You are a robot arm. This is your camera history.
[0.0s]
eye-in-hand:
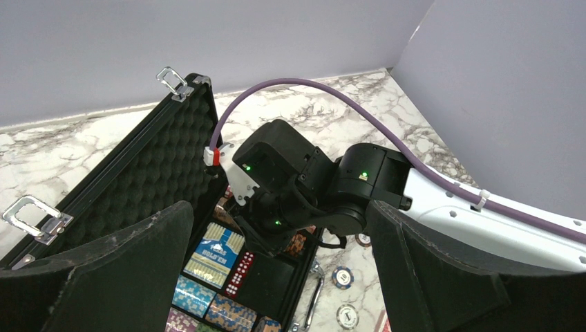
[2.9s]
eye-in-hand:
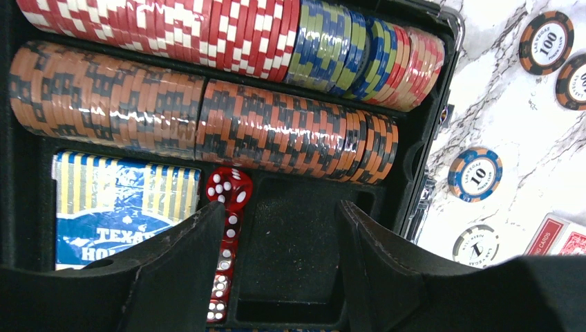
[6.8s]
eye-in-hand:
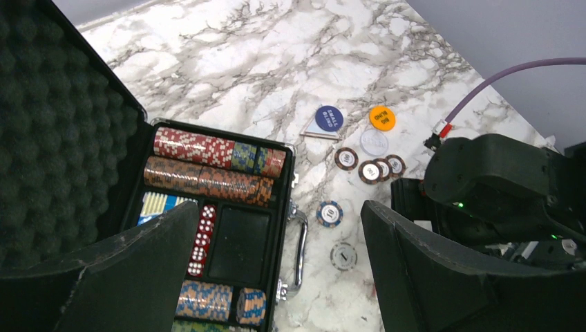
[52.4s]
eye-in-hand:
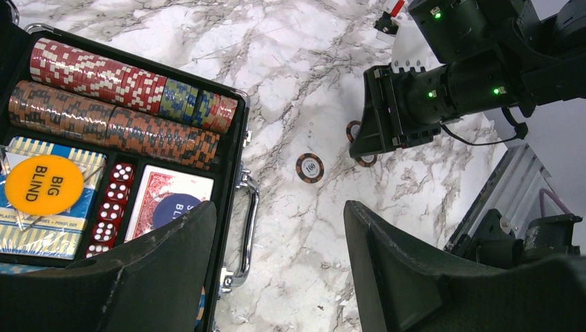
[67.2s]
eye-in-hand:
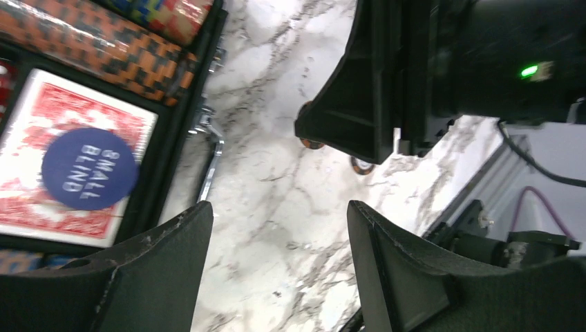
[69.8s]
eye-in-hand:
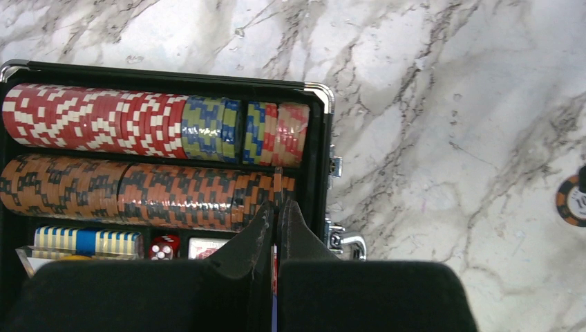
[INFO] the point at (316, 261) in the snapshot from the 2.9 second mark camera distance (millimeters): 204
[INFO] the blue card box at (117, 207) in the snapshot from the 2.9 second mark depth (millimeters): 148
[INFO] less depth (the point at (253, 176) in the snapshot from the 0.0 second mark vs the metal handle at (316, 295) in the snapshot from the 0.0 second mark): point at (253, 176) in the snapshot from the 0.0 second mark
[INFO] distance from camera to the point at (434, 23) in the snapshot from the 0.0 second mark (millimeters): 798
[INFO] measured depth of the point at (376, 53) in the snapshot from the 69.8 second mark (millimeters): 218
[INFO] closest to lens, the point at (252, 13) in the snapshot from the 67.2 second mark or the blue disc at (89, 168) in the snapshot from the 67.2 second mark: blue disc at (89, 168) in the snapshot from the 67.2 second mark
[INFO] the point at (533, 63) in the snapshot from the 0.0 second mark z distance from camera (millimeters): 625
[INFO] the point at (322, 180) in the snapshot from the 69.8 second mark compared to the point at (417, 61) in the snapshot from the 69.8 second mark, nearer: point at (322, 180) in the snapshot from the 69.8 second mark
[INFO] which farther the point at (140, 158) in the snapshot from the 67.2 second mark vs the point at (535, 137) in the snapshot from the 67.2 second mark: point at (535, 137) in the snapshot from the 67.2 second mark
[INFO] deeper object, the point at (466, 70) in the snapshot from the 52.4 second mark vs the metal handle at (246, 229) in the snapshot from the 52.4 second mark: metal handle at (246, 229) in the snapshot from the 52.4 second mark
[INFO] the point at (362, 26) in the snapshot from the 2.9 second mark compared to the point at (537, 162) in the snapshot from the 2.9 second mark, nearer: point at (362, 26) in the snapshot from the 2.9 second mark
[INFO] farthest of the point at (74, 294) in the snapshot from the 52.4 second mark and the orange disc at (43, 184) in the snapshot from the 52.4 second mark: orange disc at (43, 184) in the snapshot from the 52.4 second mark
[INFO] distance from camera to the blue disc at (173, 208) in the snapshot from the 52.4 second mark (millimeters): 273
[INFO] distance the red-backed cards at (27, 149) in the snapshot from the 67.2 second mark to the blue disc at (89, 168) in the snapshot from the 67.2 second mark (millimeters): 31
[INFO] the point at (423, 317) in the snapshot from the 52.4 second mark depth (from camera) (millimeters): 61
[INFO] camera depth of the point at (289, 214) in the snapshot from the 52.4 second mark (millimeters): 362
